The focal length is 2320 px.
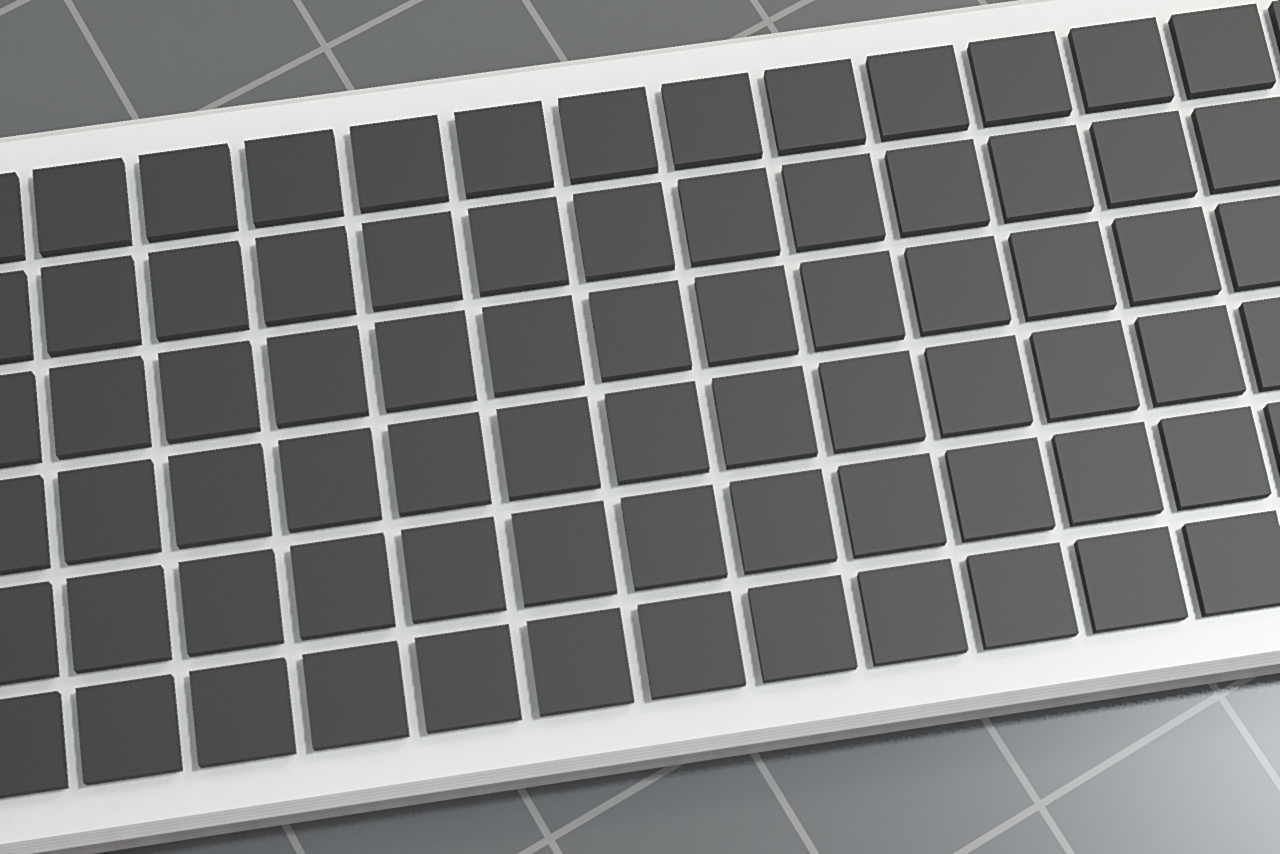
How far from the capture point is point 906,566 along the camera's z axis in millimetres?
395

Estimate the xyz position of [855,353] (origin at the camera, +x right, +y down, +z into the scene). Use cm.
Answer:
(3.8, -1.3, 41.0)

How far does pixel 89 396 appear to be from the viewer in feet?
1.321

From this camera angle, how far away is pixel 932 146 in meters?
0.418

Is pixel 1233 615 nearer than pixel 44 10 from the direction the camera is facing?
Yes

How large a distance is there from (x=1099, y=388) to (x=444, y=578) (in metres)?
0.118

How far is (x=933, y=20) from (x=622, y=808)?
0.508ft

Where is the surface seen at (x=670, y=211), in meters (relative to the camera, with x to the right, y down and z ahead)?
(0.005, -0.039, 0.417)

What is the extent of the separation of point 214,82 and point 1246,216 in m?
0.193

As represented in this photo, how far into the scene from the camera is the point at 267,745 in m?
0.385

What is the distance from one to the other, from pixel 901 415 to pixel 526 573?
0.232 ft

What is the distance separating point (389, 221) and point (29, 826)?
0.396 feet

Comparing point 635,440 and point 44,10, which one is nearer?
point 635,440

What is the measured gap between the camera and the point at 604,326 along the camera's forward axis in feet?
1.337

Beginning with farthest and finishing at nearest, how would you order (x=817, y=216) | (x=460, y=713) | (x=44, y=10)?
(x=44, y=10)
(x=817, y=216)
(x=460, y=713)

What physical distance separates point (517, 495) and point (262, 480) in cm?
4.4

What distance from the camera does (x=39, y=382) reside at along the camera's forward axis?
0.406m

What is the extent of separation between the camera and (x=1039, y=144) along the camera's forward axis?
16.49 inches

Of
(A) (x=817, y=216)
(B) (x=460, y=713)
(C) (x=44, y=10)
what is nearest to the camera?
(B) (x=460, y=713)

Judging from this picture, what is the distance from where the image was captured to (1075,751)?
403mm

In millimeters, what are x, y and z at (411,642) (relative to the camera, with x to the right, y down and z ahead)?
(-39, 37, 393)

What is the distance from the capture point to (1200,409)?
0.407 meters
